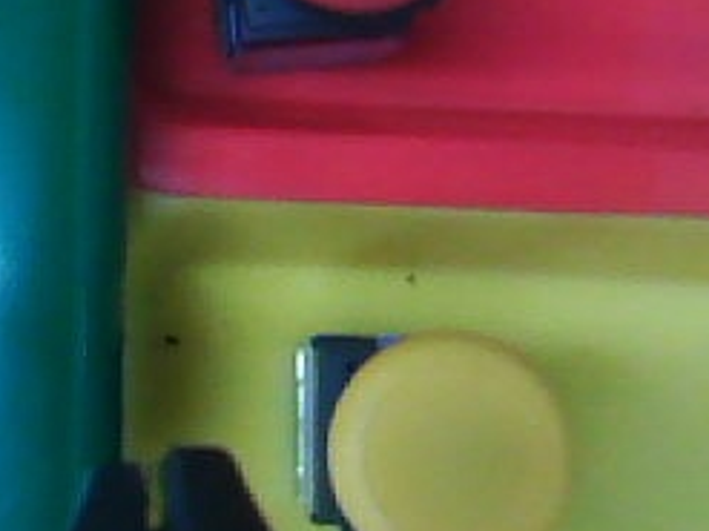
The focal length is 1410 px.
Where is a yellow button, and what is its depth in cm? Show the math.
Pixel: (449, 431)
Opposite edges: (328, 456), (566, 456)
Size in the image = 566 − 328 = 238 px
Physical size ≈ 3.7 cm
Distance from the camera = focal length × physical size ÷ size in the image = 1410 × 3.7 ÷ 238 = 21.9 cm
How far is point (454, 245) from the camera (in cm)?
29.2
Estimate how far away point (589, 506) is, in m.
0.292
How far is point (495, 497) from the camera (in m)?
0.219
